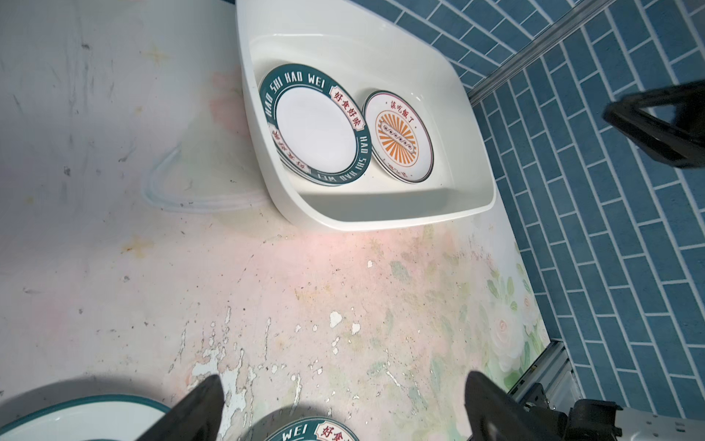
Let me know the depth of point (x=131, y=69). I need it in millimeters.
277 millimeters

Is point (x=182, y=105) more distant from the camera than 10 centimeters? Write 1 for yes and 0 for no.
1

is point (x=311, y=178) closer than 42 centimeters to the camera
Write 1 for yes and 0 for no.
1

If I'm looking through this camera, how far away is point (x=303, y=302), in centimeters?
30.4 centimeters

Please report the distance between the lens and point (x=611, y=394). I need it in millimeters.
624 millimeters

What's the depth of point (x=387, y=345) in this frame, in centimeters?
35.8 centimeters

